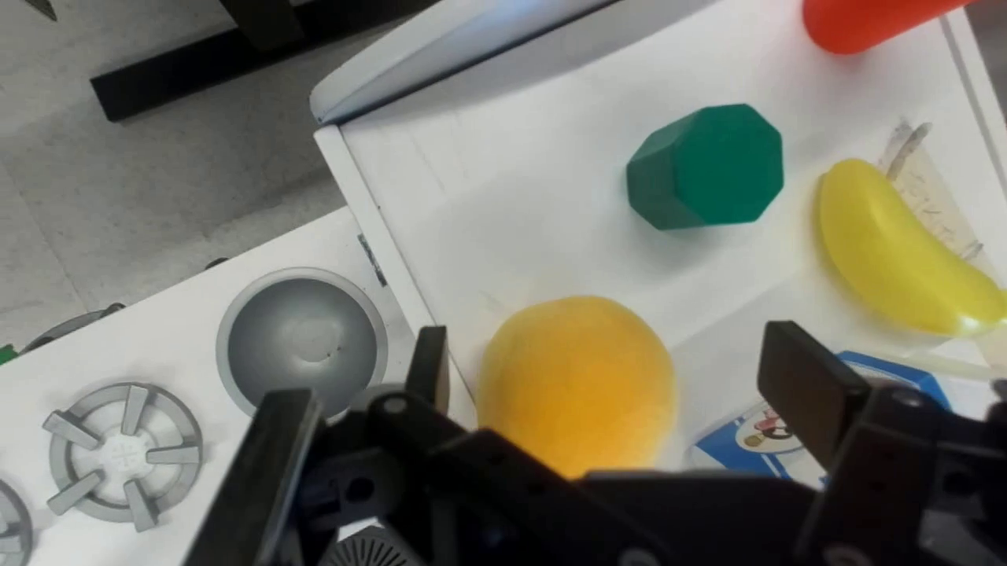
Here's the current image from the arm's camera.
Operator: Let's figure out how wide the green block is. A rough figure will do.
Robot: Looks like 0.04 meters.
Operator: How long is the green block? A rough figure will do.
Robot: I make the green block about 0.05 meters.
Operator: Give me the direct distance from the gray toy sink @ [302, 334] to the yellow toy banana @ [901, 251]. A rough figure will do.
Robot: About 0.55 meters.
